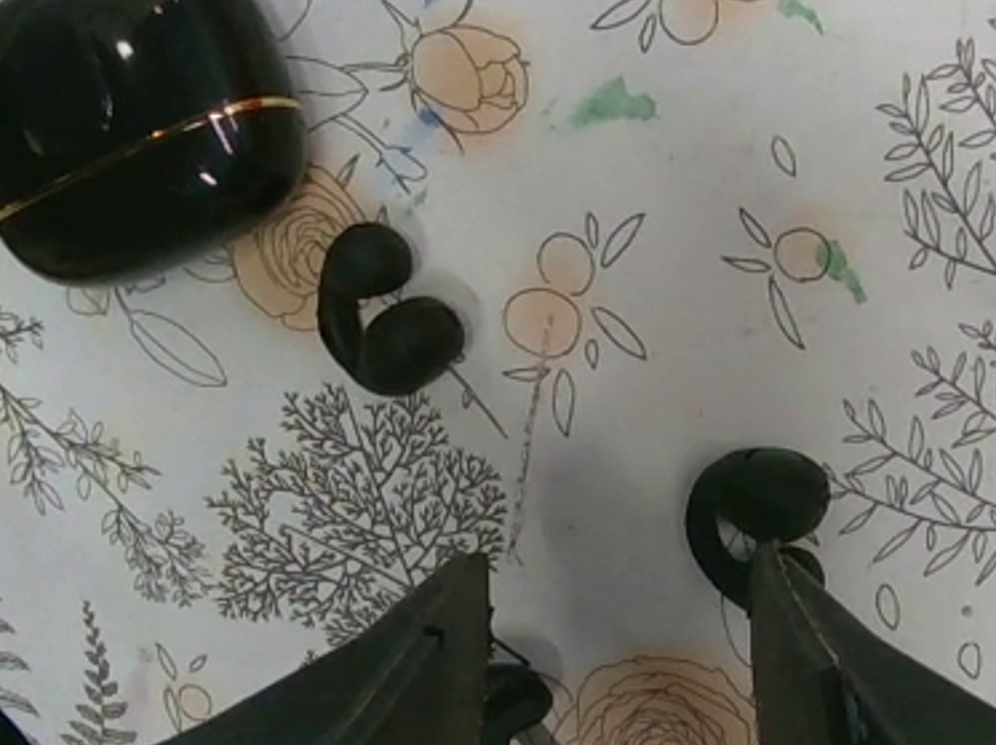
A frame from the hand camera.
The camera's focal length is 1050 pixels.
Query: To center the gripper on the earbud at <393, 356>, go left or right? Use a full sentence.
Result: With respect to the fingers, the earbud at <393, 356> is located on the left.
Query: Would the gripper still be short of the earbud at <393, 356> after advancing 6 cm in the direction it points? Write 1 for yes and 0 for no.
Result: 0
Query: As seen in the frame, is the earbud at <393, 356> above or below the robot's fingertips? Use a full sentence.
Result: In the frame, the earbud at <393, 356> is above the robot's fingertips.
